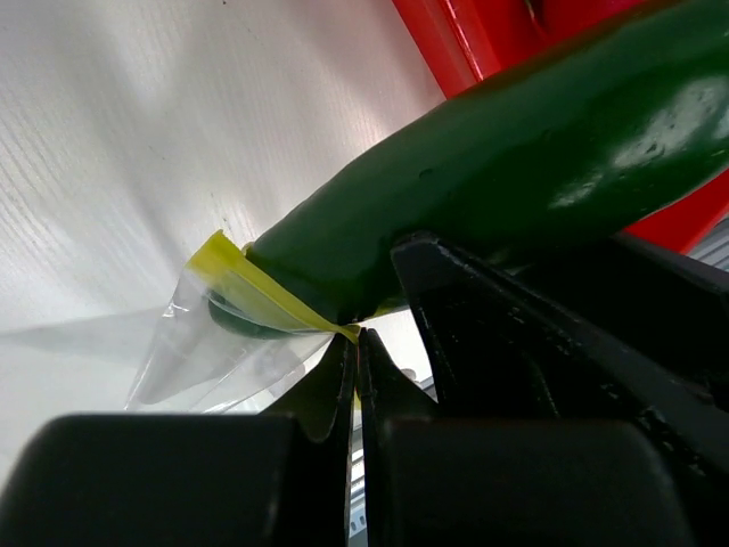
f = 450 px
**How much distance separates the camera from the point at [240, 168], in millimetres? Digits only.**
241

**How much distance separates the camera from the point at [522, 22], in millimetres? Digits only.**
275

**How much distance separates the camera from the point at [261, 155], in millimetres? Digits only.**
243

**How much distance separates the camera from the point at [112, 462], in millimetres? Digits only.**
31

**How much distance separates the camera from the point at [703, 427], in millimetres? Digits only.**
74

